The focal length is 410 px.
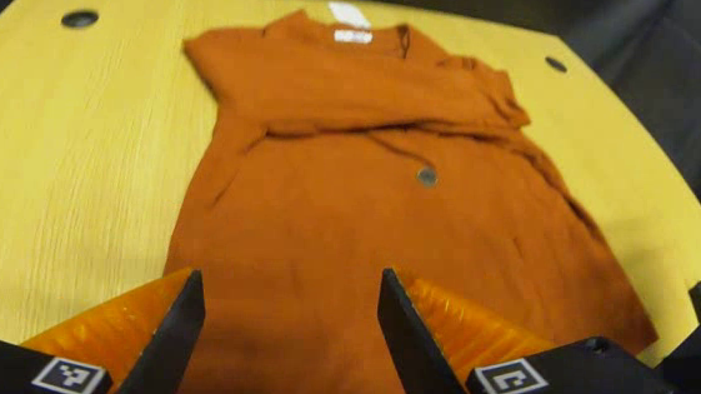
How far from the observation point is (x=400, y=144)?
388mm

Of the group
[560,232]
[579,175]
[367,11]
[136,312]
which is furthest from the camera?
[367,11]

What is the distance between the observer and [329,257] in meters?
0.294

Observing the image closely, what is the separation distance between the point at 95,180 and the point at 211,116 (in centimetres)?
13.2

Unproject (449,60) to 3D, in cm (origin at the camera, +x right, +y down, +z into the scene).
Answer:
(14.6, -21.3, 52.8)

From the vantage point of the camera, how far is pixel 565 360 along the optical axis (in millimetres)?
83

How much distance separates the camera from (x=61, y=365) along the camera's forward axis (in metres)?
0.069

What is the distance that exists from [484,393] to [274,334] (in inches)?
7.52

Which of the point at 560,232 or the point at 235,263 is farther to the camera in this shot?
the point at 560,232

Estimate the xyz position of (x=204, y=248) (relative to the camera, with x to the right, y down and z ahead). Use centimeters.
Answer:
(-10.1, 4.4, 26.9)

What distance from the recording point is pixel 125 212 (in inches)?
10.63

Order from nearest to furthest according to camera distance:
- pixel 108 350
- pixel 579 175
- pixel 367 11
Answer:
pixel 108 350, pixel 579 175, pixel 367 11

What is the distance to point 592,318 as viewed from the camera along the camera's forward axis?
12.68 inches

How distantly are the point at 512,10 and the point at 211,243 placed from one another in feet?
2.418

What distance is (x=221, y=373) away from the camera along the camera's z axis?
218mm

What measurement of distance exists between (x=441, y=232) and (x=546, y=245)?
0.119 metres

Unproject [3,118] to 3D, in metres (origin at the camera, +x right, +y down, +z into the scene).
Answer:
(-0.336, -0.067, 0.274)

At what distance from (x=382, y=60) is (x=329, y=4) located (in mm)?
194

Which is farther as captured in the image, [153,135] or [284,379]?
[153,135]

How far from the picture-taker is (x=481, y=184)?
0.388m

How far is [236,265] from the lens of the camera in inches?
10.58

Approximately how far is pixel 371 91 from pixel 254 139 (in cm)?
15.2

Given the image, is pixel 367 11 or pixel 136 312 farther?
pixel 367 11
